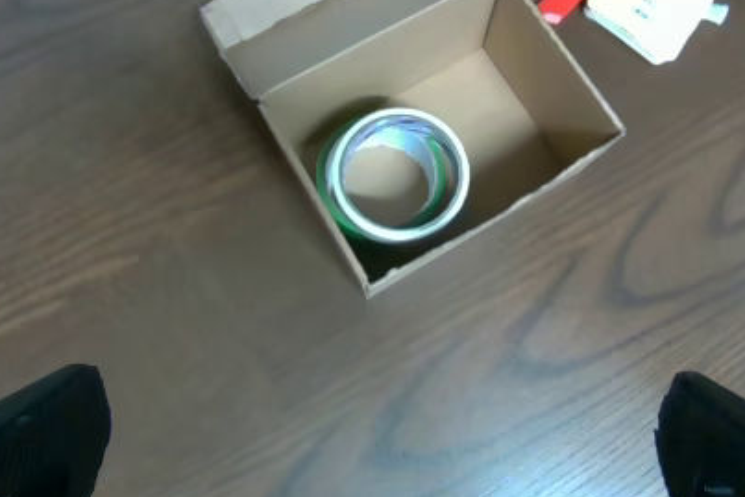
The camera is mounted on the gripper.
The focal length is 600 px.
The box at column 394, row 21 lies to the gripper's right.
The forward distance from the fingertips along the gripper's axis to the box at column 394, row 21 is 13 inches.
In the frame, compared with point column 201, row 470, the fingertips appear higher.
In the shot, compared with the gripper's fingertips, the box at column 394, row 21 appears higher.
